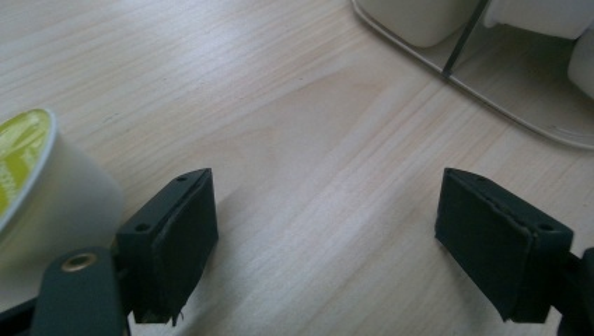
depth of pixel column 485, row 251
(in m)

0.074 metres

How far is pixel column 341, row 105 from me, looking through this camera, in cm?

13.6 centimetres

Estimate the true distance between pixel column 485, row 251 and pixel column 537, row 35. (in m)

0.149 metres

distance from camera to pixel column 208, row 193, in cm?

8.5 centimetres

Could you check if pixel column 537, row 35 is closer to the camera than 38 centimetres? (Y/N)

Y

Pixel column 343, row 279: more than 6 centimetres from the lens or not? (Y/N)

Y

